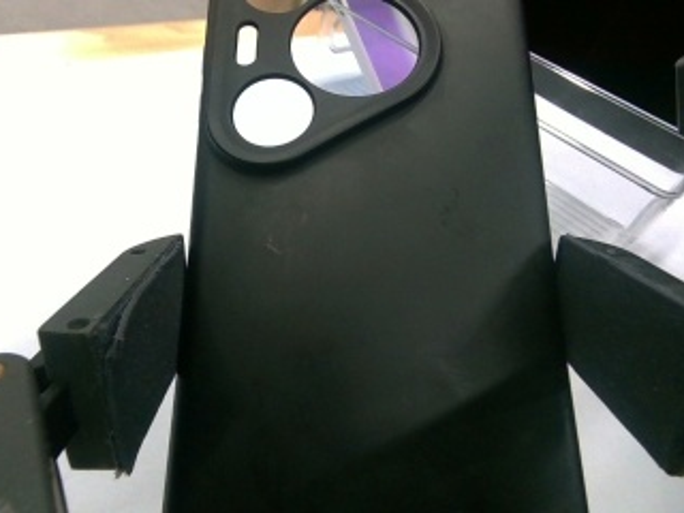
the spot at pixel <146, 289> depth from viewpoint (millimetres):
77
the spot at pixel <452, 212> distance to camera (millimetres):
99
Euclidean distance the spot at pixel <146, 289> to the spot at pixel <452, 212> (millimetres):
62
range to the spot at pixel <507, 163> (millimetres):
101
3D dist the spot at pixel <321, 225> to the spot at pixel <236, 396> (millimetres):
39
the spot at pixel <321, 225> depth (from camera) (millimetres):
98
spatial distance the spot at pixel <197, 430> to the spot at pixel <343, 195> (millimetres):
56
